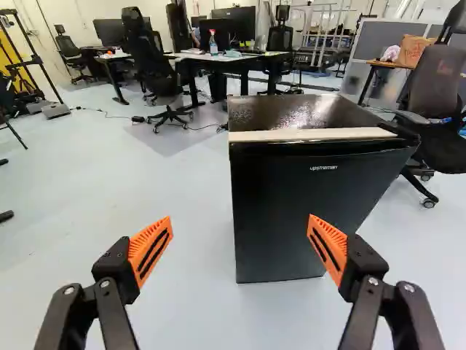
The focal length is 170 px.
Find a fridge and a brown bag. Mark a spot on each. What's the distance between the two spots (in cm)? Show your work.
Fridge: pixel (291, 211), depth ≈ 54.4 cm
Brown bag: pixel (414, 51), depth ≈ 192.6 cm
Offset across the image ≈ 247.9 cm
Depth offset = 192.6 − 54.4 = 138.2 cm
Distance = √(offset across the image² + depth offset²) = √(247.9² + 138.2²) = 283.8 cm
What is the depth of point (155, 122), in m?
2.516
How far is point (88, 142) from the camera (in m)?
2.090
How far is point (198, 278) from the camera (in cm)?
91.0
